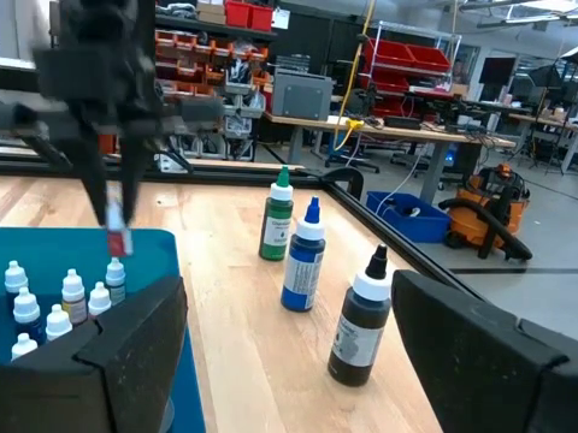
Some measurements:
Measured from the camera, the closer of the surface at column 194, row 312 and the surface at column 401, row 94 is the surface at column 194, row 312.
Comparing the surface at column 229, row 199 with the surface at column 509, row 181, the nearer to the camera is the surface at column 229, row 199.
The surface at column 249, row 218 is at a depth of 611 mm.
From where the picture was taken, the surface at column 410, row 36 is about 4542 mm away.
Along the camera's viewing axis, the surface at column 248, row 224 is 591 mm out.
